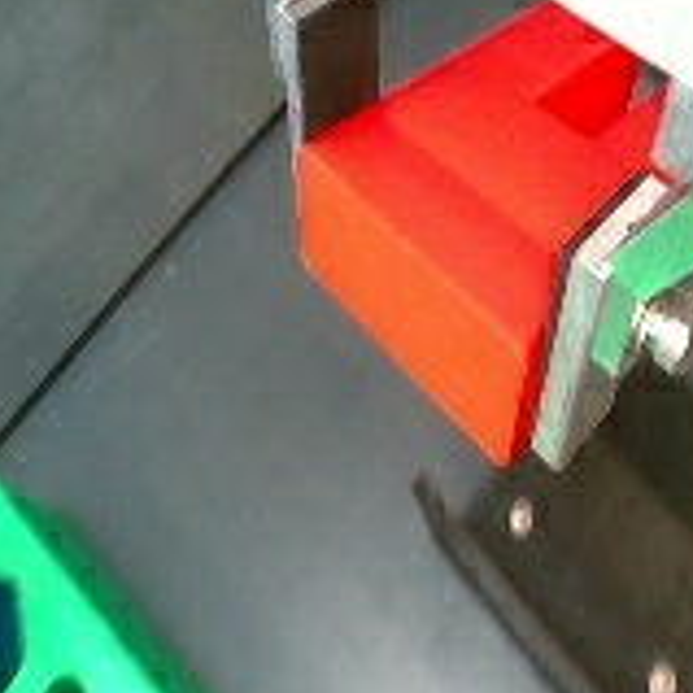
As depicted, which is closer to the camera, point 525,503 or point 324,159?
point 324,159

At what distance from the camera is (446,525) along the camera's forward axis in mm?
244

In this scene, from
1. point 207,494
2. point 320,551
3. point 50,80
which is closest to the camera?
point 320,551

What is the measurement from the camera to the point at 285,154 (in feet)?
1.33

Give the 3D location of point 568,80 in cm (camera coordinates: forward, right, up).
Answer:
(17.5, 5.7, 5.1)

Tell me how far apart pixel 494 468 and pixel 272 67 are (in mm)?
217

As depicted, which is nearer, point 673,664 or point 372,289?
point 372,289

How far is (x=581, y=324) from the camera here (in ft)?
0.35

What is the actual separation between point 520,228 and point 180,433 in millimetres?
263

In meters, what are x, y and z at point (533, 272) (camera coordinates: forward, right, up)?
(0.127, 0.035, 0.010)

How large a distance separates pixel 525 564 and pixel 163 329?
21.9cm

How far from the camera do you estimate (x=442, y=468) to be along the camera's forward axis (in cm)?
32.0

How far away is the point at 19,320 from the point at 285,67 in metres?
0.28

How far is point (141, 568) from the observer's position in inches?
13.50

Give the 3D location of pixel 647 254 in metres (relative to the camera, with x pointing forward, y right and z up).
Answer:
(0.101, 0.045, 0.010)

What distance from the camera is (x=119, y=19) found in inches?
14.91

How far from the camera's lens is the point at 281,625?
1.033 feet

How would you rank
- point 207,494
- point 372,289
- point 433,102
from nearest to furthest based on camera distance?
point 372,289 < point 433,102 < point 207,494

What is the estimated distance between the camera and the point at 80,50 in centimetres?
37.5

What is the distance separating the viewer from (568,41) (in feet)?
0.61

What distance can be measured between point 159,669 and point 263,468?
88mm

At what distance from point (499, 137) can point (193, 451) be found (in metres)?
0.24
